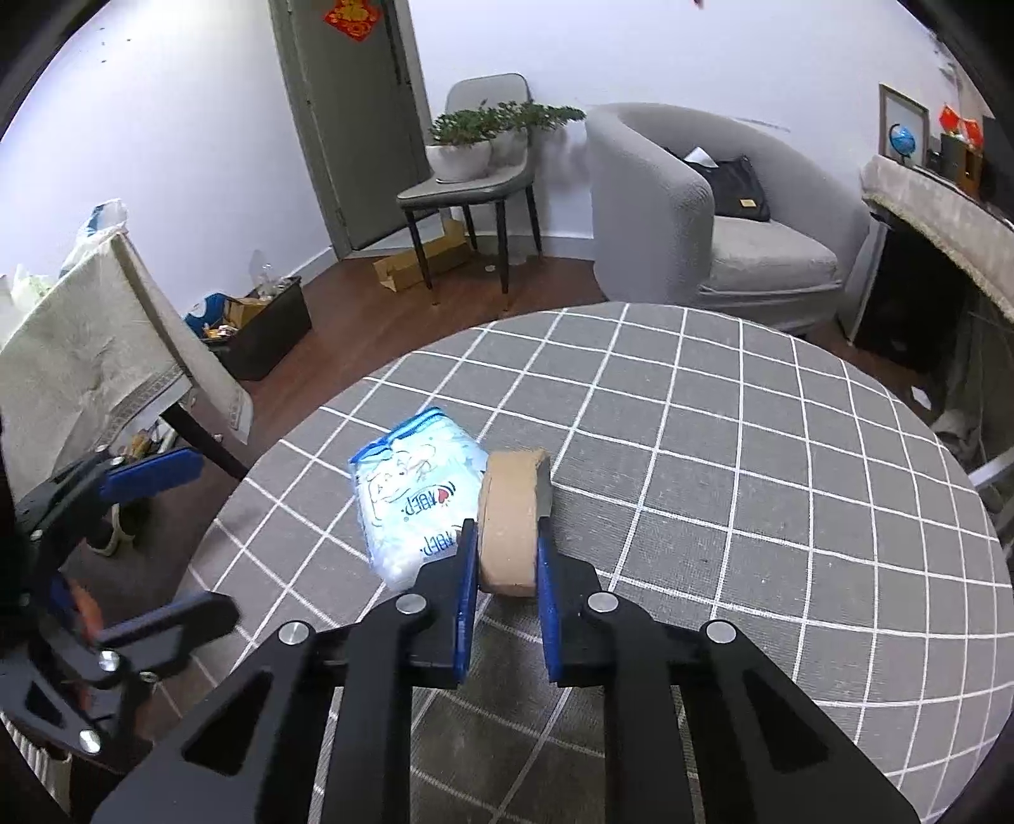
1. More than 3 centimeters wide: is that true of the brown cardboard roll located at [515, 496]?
No.
